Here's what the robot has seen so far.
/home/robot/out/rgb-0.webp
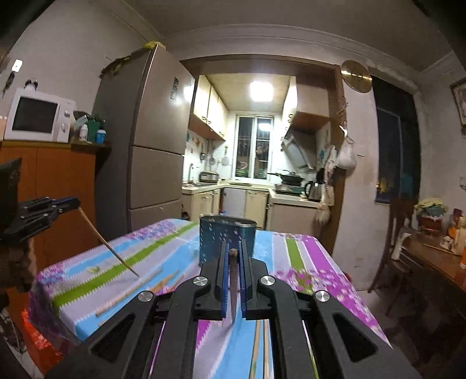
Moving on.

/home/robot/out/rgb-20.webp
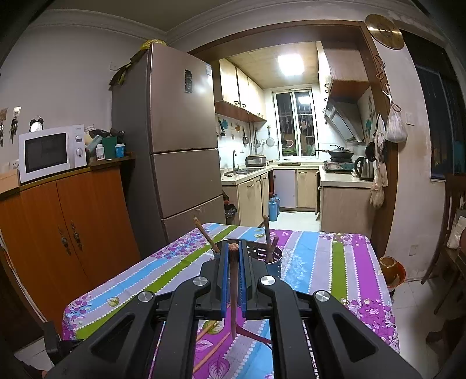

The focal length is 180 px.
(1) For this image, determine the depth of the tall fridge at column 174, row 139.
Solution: Around 0.929 meters.
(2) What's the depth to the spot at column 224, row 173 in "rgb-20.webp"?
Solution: About 2.300 meters from the camera.
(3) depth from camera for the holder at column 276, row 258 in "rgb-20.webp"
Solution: That's 0.323 meters.
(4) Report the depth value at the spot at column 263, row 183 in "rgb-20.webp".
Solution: 2.472 meters, roughly.
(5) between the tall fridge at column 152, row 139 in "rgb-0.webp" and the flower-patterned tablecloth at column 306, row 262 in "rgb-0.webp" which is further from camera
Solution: The tall fridge is further away.
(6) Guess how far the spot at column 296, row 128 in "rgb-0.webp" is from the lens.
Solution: Roughly 2.070 meters.
